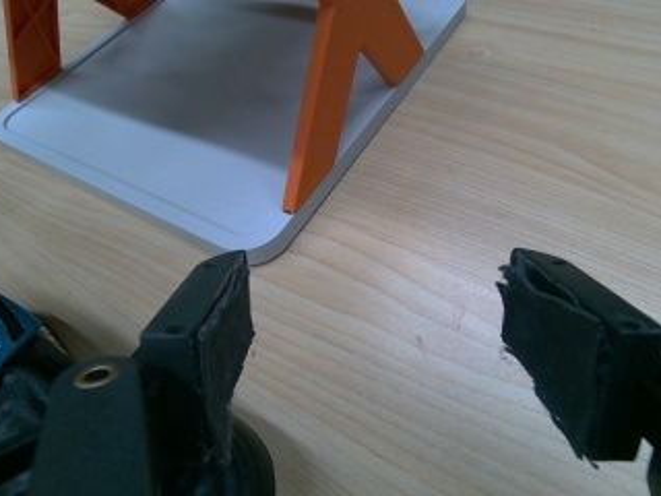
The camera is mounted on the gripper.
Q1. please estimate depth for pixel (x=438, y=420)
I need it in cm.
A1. Pixel (x=438, y=420) sits about 16.7 cm away.

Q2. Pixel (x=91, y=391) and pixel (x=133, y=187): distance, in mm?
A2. Close to 208 mm.

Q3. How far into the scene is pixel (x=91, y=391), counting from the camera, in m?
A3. Estimated at 0.062 m.

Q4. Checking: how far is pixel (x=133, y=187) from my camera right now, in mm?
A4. Roughly 248 mm.

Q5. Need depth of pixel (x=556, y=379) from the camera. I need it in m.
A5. 0.082 m or so.

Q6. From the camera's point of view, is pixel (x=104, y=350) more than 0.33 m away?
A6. no

